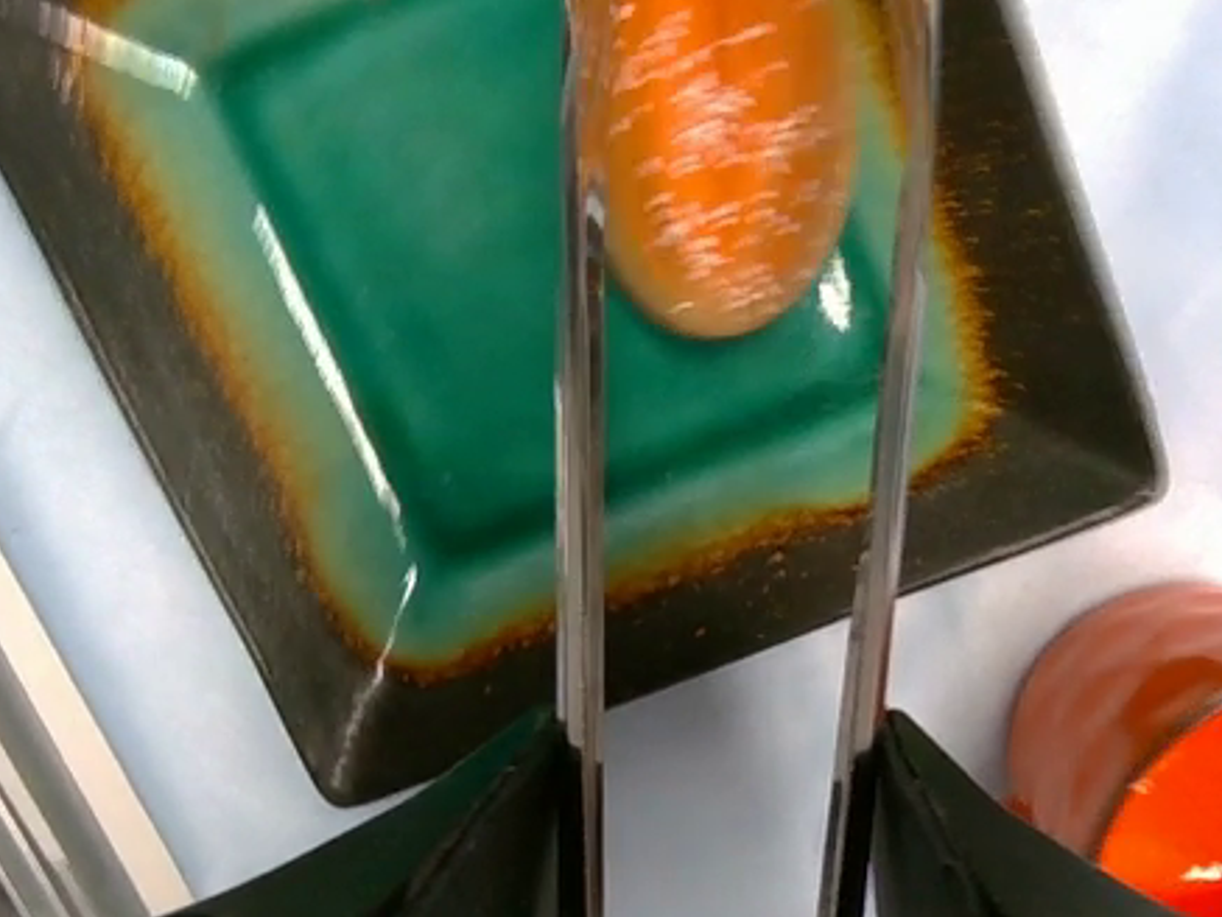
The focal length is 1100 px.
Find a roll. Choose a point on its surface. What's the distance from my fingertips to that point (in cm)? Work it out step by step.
Where the fingertips would meet: at (720, 731), depth: about 14.9 cm
Roll: at (728, 118), depth: about 19.9 cm
Ahead = object depth - fingertip depth = 19.9 - 14.9 = 5.0 cm
Right of the fingertips: about -0.1 cm
Down from the fingertips: about -10.6 cm
Straight-line distance = sqrt(ahead^2 + right^2 + down^2) = sqrt(5.0^2 + (-0.1)^2 + (-10.6)^2) = 11.7 cm
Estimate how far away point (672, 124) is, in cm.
19.9
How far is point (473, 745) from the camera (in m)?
0.258
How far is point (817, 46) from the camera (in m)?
0.202
